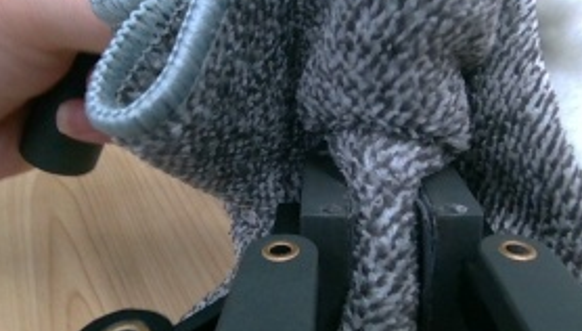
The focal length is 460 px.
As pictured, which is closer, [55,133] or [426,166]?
[426,166]

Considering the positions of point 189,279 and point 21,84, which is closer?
point 21,84

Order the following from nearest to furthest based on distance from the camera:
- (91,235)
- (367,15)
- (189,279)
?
(367,15) → (189,279) → (91,235)

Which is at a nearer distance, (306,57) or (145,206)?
(306,57)

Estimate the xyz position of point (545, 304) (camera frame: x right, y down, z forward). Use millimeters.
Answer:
(34, 19, 58)

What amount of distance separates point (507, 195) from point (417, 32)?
0.122ft

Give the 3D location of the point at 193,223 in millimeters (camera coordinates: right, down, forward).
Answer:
(-46, 28, 224)

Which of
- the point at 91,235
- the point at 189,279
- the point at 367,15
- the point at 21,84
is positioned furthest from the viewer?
the point at 91,235

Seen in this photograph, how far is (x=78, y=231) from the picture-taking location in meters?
0.232

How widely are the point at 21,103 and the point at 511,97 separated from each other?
5.13 inches

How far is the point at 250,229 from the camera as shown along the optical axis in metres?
0.100

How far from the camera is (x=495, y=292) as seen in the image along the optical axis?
0.063 meters

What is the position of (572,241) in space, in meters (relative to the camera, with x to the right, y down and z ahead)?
(0.054, 0.015, 0.082)

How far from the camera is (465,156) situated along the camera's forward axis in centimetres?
9.1

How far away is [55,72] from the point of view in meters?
0.126

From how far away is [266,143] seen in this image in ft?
0.308

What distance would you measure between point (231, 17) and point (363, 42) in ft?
0.078

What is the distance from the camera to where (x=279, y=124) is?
9.3cm

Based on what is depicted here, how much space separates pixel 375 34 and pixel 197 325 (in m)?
0.056

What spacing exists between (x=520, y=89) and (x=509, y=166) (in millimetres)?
15

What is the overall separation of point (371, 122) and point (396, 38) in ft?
0.053

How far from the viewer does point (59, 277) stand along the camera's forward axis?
216mm

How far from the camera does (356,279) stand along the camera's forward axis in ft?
0.254
